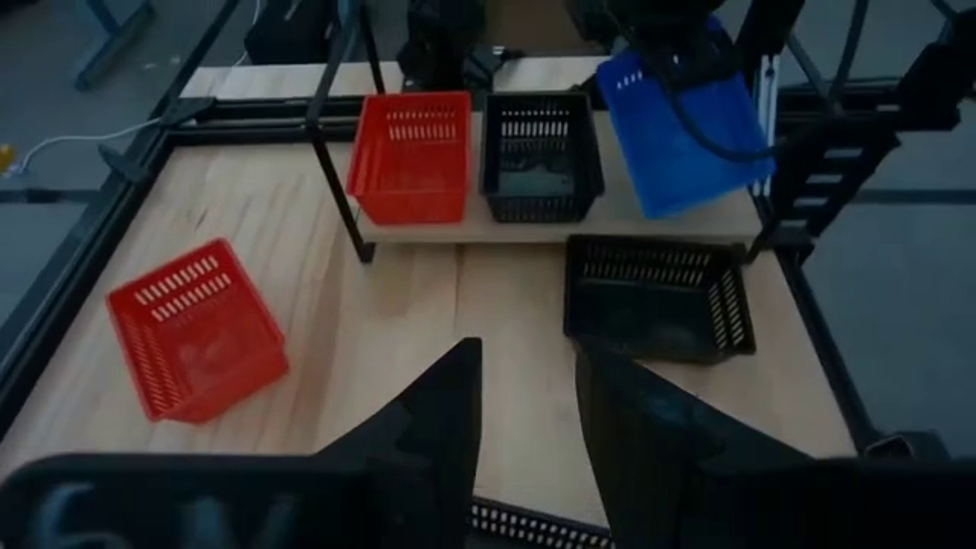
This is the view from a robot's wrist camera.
**Exercise: find the lateral displacement from the fingertips to the blue basket at column 682, row 176. (Unit: inches) A rough figure will do.**
6 right

**Relative to where the hand is now, is the black basket at column 656, row 292 left or right?**
right

**Is the black basket at column 656, row 292 still farther away than 6.7 inches along the line the tool tip is pointing?**
yes

**Give the depth of the blue basket at column 682, row 176 relative to the camera. (Unit: inches) A rough figure will do.**
17

